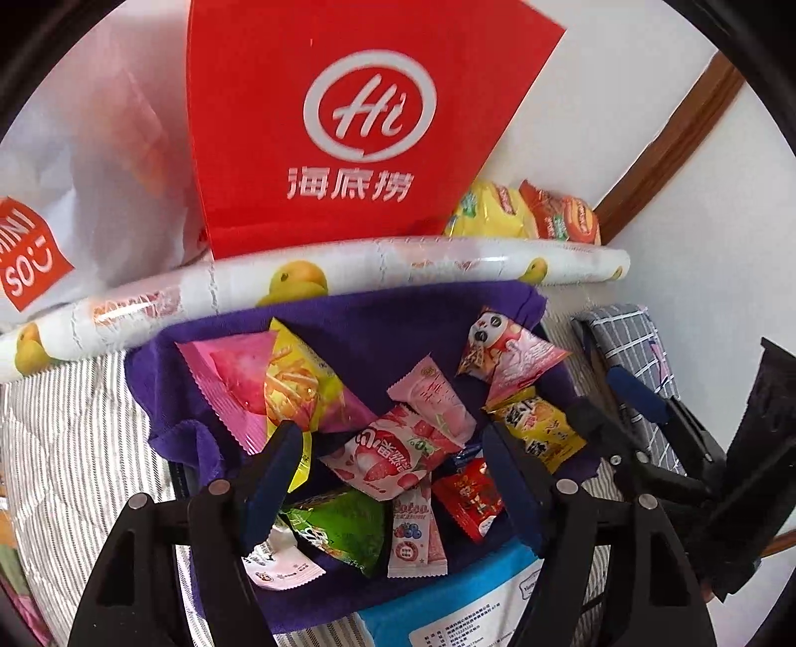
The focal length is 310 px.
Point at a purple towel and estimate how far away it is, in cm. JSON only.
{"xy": [371, 338], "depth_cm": 24.9}
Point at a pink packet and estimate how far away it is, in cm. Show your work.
Location: (424, 389)
Opposite edges: (408, 374), (467, 440)
Size in the image = √((467 − 408)² + (440 − 374)²) = 89 px
Real size ≈ 6.7 cm
Depth = focal length × real size / size in the image = 310 × 6.7 / 89 = 23.3 cm
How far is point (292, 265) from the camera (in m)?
0.20
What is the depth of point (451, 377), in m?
0.26
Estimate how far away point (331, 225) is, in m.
0.24
